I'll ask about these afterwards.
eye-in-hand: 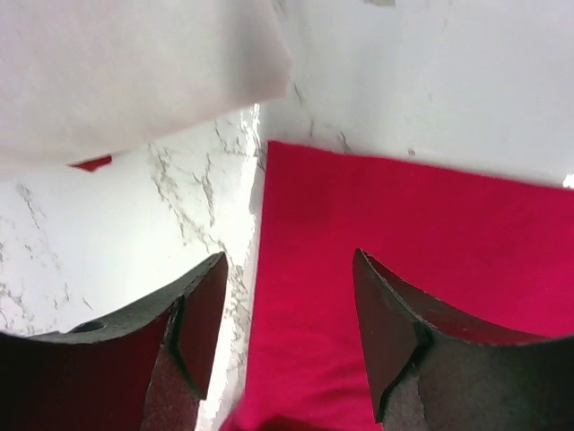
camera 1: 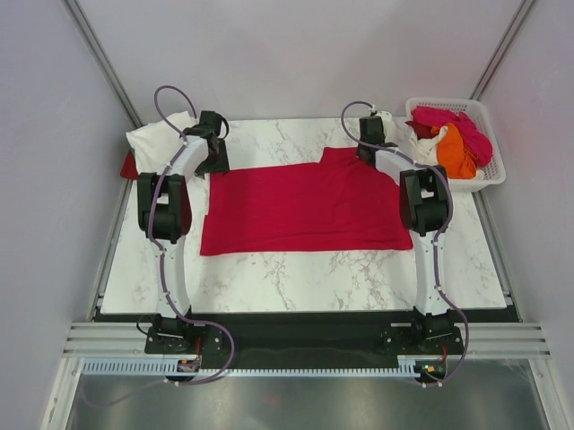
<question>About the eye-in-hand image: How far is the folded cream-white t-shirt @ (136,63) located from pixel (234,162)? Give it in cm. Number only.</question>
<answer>7</answer>
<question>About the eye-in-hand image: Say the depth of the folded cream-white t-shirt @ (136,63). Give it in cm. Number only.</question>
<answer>11</answer>
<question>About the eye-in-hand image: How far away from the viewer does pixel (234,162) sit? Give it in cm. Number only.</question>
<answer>17</answer>
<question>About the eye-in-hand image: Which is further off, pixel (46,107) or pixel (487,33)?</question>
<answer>pixel (487,33)</answer>
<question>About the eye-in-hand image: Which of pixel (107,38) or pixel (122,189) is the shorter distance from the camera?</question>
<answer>pixel (107,38)</answer>
